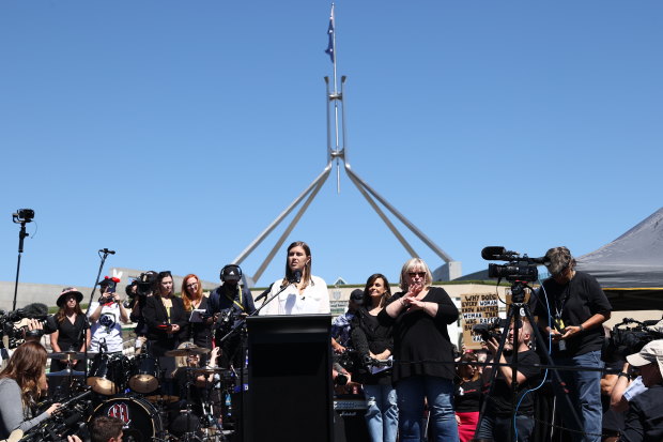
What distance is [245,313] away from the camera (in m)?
7.32

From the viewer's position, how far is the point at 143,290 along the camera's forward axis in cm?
944

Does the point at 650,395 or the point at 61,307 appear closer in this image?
the point at 650,395

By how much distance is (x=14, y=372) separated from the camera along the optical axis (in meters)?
5.36

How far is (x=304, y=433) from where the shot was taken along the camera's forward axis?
13.1 ft

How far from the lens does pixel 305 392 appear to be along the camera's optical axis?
4031 mm

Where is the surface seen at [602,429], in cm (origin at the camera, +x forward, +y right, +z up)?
(638, 229, -176)

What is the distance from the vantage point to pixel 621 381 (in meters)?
5.20

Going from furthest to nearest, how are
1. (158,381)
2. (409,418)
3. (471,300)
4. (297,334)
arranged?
(471,300) → (158,381) → (409,418) → (297,334)

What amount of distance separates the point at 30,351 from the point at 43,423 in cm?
53

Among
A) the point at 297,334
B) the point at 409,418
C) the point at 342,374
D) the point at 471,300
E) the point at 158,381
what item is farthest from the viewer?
the point at 471,300

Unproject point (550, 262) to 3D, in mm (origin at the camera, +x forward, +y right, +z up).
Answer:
(6293, 1820, -347)

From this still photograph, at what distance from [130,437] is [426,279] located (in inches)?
149

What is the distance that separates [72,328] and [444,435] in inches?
239

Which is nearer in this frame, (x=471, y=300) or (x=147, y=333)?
(x=147, y=333)

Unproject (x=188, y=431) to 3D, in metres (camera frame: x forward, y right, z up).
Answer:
(8.07, -1.52, -2.25)

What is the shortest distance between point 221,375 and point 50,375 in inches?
88.0

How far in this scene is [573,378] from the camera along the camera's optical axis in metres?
6.02

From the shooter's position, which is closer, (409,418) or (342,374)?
(409,418)

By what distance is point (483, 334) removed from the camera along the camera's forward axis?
20.5ft

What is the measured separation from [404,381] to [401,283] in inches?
30.9

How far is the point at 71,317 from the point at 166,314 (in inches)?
58.9

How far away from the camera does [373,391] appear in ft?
22.3
